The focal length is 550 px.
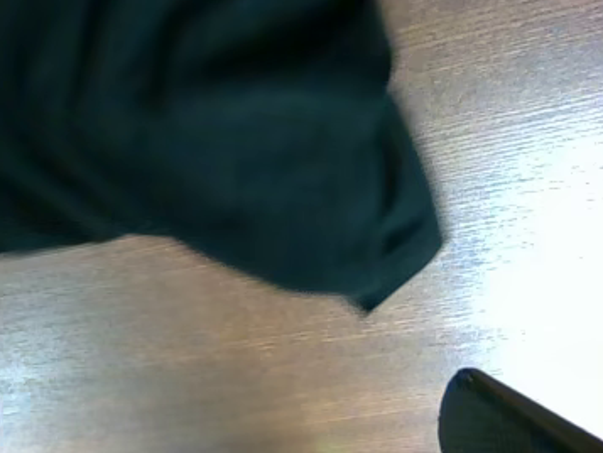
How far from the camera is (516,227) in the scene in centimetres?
30.2

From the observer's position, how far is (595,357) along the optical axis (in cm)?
33.5

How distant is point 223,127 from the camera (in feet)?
0.866

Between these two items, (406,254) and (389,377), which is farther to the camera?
(389,377)

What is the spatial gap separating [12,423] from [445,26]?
0.372 metres

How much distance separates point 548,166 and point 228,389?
0.221 m

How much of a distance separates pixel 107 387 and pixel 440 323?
21.3 centimetres

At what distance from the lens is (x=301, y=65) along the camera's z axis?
255 mm

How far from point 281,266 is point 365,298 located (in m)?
0.052

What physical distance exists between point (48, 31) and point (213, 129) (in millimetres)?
96

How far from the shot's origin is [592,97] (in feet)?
0.899

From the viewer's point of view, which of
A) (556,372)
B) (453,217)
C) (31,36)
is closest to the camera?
(31,36)

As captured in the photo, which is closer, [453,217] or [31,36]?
[31,36]

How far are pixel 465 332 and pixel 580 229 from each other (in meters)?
0.081

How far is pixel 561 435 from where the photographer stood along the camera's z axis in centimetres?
7.5

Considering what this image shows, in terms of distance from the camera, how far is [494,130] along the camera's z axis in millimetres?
280

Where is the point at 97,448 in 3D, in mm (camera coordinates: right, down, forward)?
(-144, 157, 376)

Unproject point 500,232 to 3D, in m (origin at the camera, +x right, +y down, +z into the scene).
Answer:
(0.101, 0.002, 0.303)

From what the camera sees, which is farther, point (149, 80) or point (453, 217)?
point (453, 217)

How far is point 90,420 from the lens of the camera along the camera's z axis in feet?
1.197

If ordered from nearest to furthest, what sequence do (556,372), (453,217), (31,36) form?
(31,36) → (453,217) → (556,372)

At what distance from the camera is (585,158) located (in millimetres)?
286

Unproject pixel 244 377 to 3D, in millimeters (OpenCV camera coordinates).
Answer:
(-37, 94, 346)
